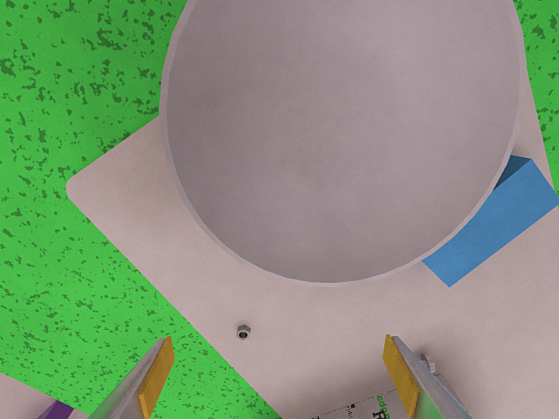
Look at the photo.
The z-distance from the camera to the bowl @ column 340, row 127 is 15 cm.
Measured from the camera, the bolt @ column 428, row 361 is 21 cm away.
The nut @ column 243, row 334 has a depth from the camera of 20 cm.
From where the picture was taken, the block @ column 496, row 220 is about 15 cm away.
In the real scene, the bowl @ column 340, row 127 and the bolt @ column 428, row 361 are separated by 19 cm, point to point.
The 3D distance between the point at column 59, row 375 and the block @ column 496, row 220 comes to 33 cm.
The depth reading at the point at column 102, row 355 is 20 cm.
